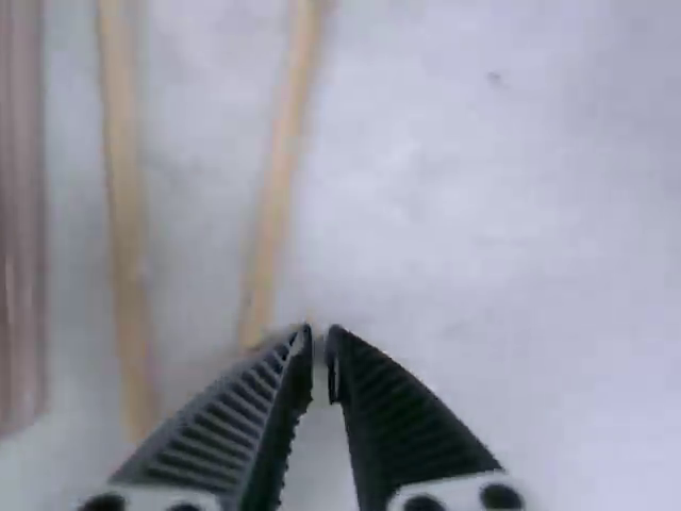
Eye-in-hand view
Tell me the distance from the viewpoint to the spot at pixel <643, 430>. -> Around 14.9 cm.
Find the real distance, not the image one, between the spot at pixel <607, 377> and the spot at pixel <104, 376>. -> Around 14.3 cm.
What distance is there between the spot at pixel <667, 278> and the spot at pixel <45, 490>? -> Around 19.2 cm.
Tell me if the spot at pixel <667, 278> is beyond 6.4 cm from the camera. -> Yes.
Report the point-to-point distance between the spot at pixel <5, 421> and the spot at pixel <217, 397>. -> Around 8.5 cm.
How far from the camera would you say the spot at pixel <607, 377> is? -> Around 14.0 cm.
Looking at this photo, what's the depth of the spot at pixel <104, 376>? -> Around 13.3 cm.
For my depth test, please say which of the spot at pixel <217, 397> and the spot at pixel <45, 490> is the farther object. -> The spot at pixel <45, 490>.
